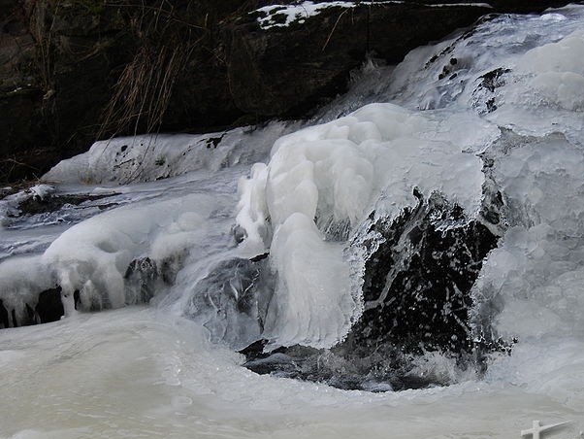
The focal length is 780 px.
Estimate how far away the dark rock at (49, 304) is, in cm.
371.1
